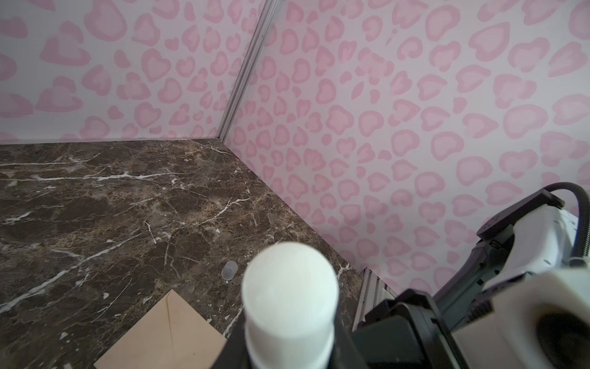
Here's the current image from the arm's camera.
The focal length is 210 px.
Tell me the distance between the camera and point (438,315). Give it in inches. Leave out the unit.
4.8
Tell me the distance between the camera and the peach envelope @ (166,335). Give it in inches. Leave out the unit.
11.6
Tell me the distance between the camera and the glue stick @ (289,288). Give it in inches. Leave out the unit.
2.2
Tell me the distance between the camera and point (385,184). Give it in inches. Leave out the unit.
24.8
Tell me the distance between the camera and point (451,30). Give it in inches. Leave out the unit.
19.8
Tell me the distance between the camera and point (80,172). Give it in inches. Leave out the unit.
16.3
Which has more distance from the camera: point (256,244) or point (433,312)?
point (256,244)
